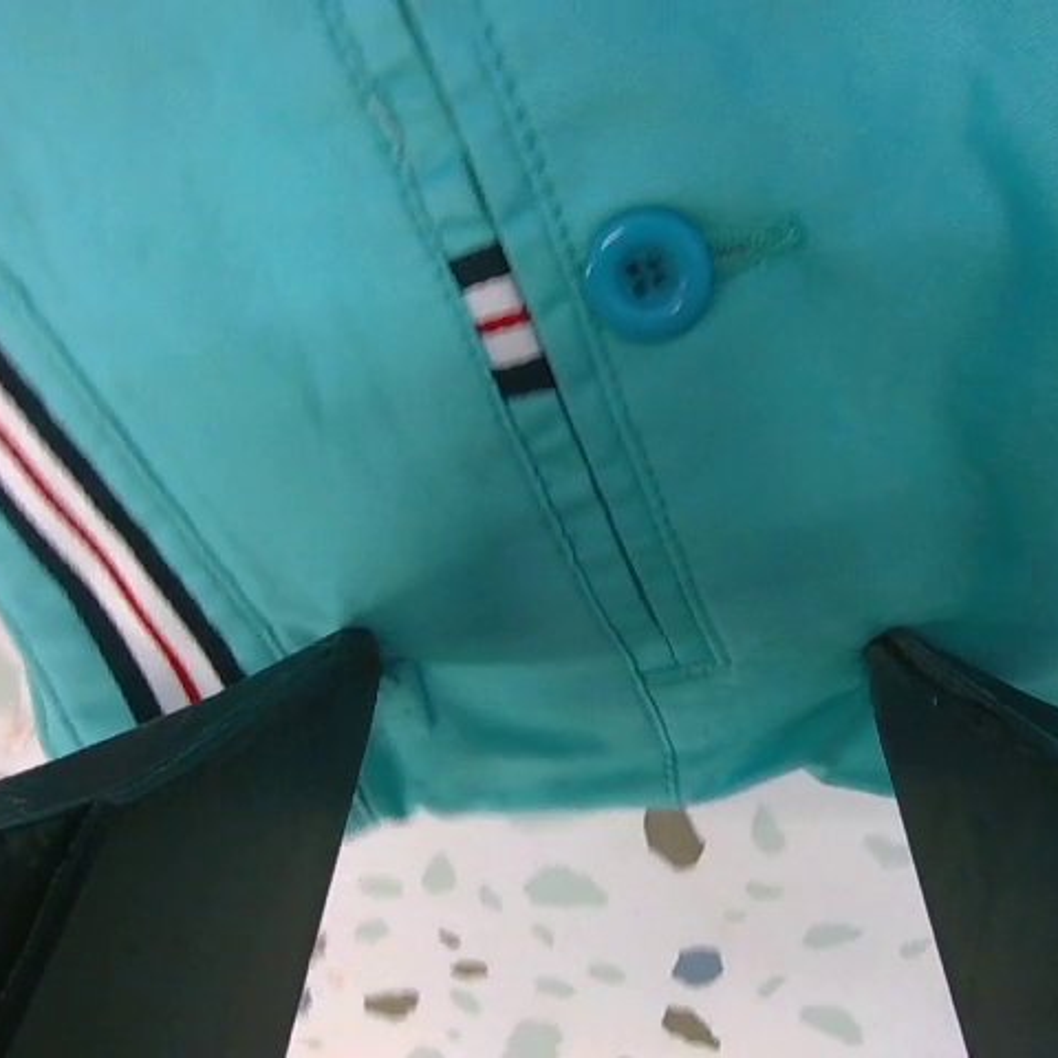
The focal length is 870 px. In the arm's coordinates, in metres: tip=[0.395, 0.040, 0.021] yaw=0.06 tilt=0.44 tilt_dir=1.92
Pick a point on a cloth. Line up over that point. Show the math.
Cloth: pixel (988, 391)
Where the gripper would land: (619, 638)
Offset right in the picture ~ 0.055 m
Offset up in the picture ~ 0.045 m
Picture right, in the arm's axes = (cos(yaw), sin(yaw)) = (cos(0.06), sin(0.06)) = (0.998, 0.060)
Picture up, in the arm's axes = (-sin(yaw), cos(yaw)) = (-0.060, 0.998)
Move = offset right * picture right + offset up * picture up = 0.055 * (0.998, 0.060) + 0.045 * (-0.060, 0.998) = (0.052, 0.048) m
Goal = tip + move = (0.395, 0.040) + (0.052, 0.048) = (0.447, 0.088) m
Distance to move = sqrt(0.052**2 + 0.048**2) = 0.071 m
Lined up to begin with (within 0.02 m)? 0.071 >= 0.02, so no
